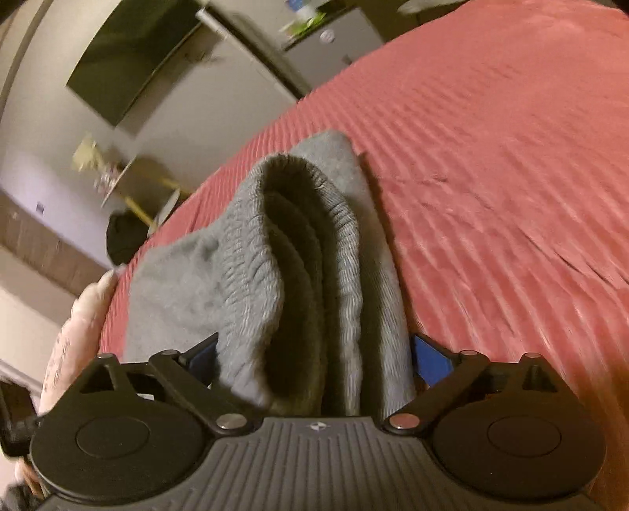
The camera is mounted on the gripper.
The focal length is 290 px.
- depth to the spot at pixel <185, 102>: 162.0 cm
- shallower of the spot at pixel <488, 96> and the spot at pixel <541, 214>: The spot at pixel <541, 214>
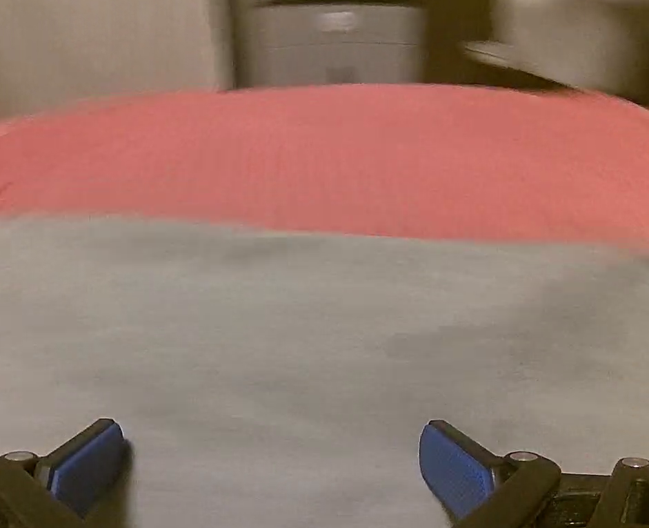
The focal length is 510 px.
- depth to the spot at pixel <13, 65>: 173.4 cm
